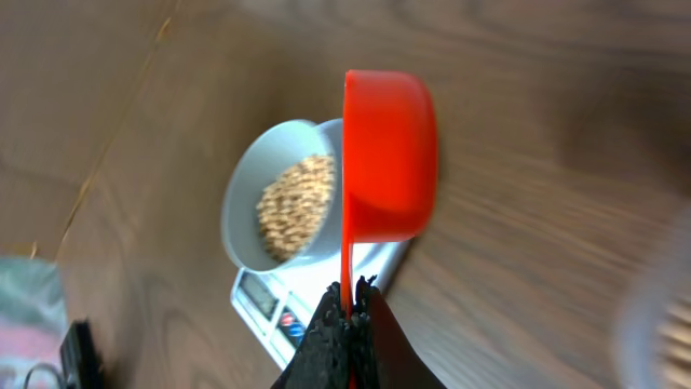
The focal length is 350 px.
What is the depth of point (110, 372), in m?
0.52
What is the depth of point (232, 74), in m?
0.56
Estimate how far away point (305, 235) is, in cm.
28.0
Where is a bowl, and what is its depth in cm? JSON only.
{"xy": [296, 139], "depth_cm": 29.3}
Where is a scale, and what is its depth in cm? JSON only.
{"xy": [274, 297], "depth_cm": 32.6}
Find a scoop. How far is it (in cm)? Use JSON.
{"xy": [390, 122], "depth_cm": 10.6}
